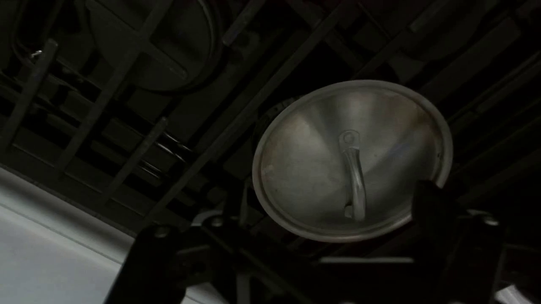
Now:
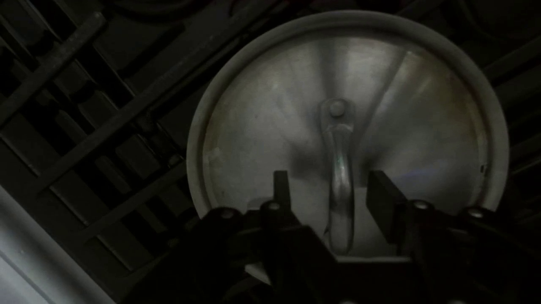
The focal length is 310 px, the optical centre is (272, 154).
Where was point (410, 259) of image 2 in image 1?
on the gripper
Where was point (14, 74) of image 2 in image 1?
[107, 158]
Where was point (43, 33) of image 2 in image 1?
[121, 129]
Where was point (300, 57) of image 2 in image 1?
[299, 118]
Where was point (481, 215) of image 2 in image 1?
on the gripper
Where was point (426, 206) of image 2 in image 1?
on the gripper
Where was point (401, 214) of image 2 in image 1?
on the gripper
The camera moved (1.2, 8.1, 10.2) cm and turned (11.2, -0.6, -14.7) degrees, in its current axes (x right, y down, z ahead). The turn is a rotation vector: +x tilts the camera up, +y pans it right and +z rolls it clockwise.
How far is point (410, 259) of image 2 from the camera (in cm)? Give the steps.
In image 1: it moves with the camera, so can't triangulate
Depth ≈ 9.8 cm
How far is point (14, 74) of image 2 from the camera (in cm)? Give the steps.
In image 1: (107, 158)
Lens distortion: small
Without the rotation = (107, 158) rotated by (-11.2, 0.6, 14.7) degrees = (106, 176)
Parallax in y = 176 − 74 = 102 px
Pixels from centre = 176 − 154 = 22 px
Depth = (focal length × move down − pixels from centre × move ahead) / parallax = (310 × 8.1 − 22 × 10.2) / 102 = (2511 − 224.4) / 102 = 2286.6 / 102 = 22.4 cm
